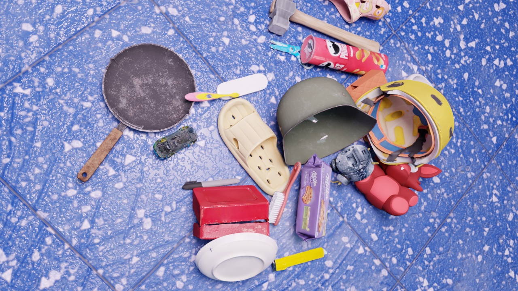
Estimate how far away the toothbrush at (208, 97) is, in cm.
87.2
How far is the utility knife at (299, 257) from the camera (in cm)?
92.6
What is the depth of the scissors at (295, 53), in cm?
97.9
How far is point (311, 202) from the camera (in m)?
0.88
